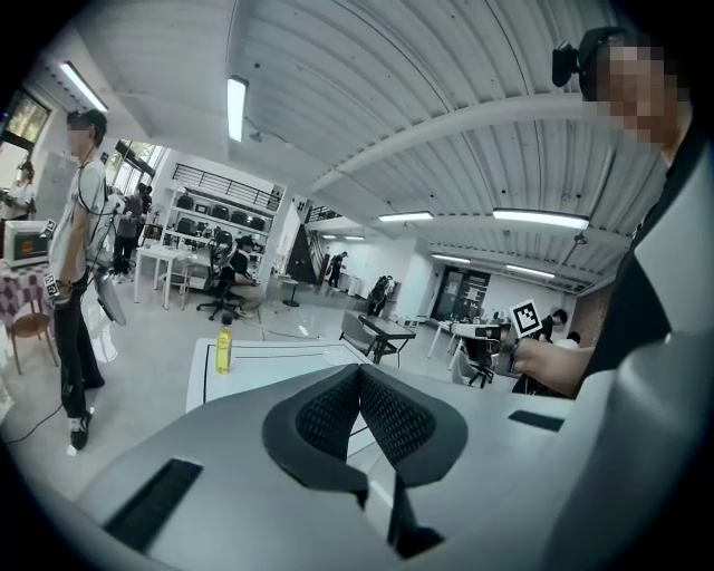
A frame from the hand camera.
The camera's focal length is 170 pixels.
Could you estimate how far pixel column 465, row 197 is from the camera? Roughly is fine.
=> The camera sees pixel column 465, row 197 at a depth of 245 centimeters.
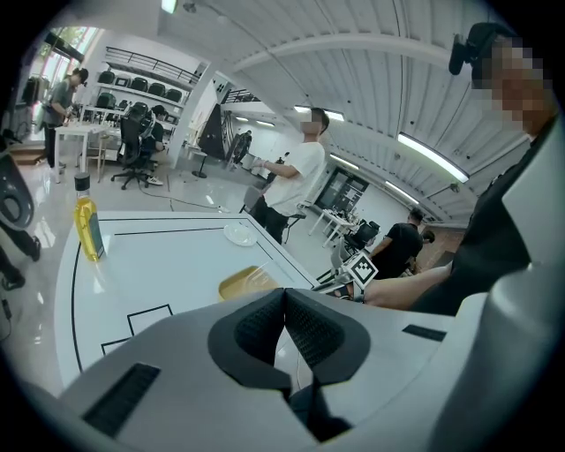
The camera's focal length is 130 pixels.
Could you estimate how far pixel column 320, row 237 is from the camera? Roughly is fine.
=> The camera sees pixel column 320, row 237 at a depth of 398 centimeters.
